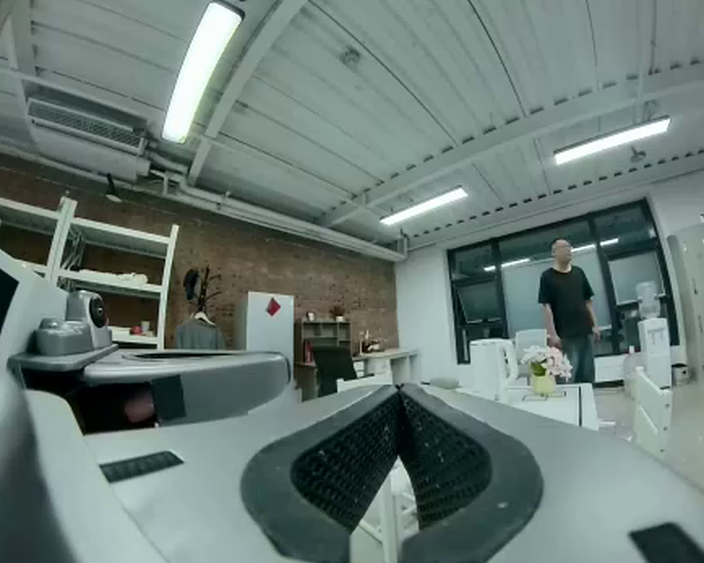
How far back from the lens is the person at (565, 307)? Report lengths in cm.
164.0
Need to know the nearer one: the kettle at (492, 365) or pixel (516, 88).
kettle at (492, 365)
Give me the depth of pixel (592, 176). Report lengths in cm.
219.1
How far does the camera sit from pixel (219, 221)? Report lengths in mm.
2938
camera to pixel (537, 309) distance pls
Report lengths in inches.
125.7
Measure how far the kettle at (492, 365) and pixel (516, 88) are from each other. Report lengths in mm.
2124
